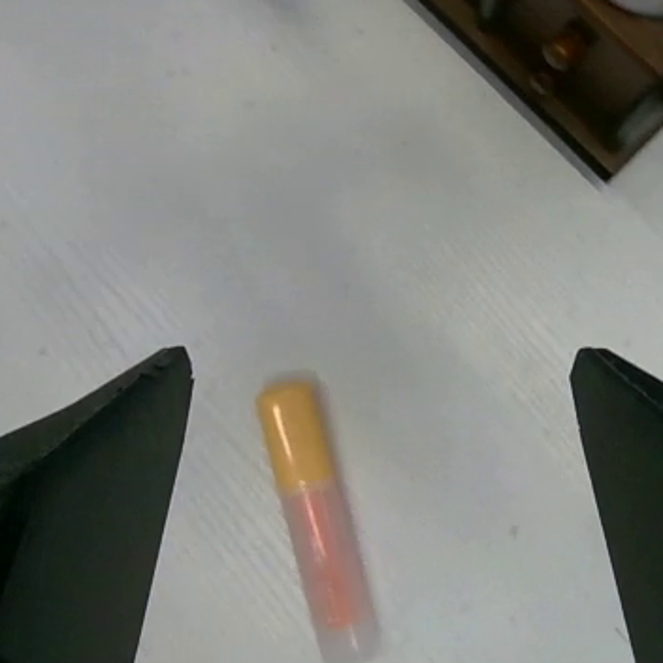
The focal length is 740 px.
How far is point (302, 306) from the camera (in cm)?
32.8
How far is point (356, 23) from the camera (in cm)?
34.4
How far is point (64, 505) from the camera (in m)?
0.091
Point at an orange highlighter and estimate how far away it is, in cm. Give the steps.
Pixel: (291, 413)
Edge pixels: (291, 530), (348, 515)
Size in the image = √((348 − 291)² + (530 − 515)²) = 59 px
Actual size ≈ 2.4 cm
Depth = focal length × actual size ÷ size in the image = 740 × 2.4 ÷ 59 = 30.1 cm
